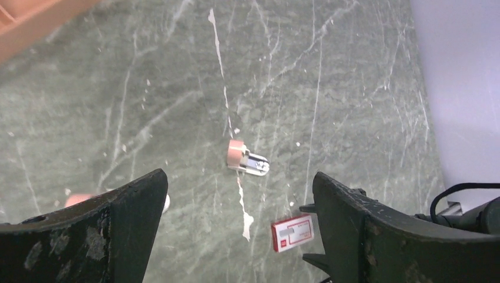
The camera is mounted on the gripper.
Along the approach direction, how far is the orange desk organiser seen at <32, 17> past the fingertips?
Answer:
roughly 14.2 cm
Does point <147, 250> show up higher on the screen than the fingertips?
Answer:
no
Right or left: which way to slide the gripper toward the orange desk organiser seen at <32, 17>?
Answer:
left
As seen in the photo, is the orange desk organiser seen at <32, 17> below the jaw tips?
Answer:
no
